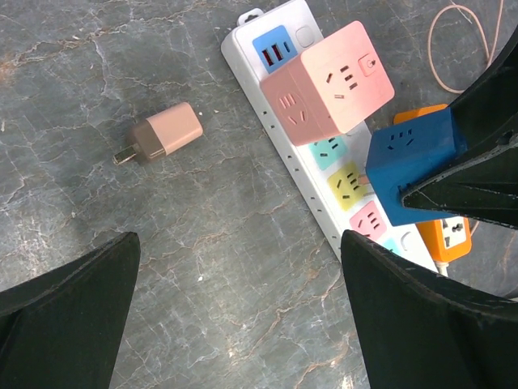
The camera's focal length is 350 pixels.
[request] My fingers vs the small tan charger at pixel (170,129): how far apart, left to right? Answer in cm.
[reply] 4.6 left
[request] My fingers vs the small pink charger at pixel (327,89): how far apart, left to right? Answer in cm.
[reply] 5.6 right
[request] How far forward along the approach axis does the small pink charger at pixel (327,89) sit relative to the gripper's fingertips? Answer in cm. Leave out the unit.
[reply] 11.3
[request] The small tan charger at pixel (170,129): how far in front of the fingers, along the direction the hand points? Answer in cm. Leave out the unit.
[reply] 10.0
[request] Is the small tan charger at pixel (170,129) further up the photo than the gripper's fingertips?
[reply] yes
